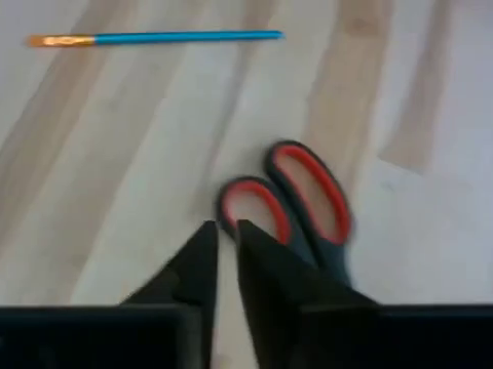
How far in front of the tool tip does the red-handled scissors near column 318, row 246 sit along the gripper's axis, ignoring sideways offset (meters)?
0.071
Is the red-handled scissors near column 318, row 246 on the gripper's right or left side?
right
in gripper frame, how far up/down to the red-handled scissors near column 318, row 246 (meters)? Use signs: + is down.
0.046
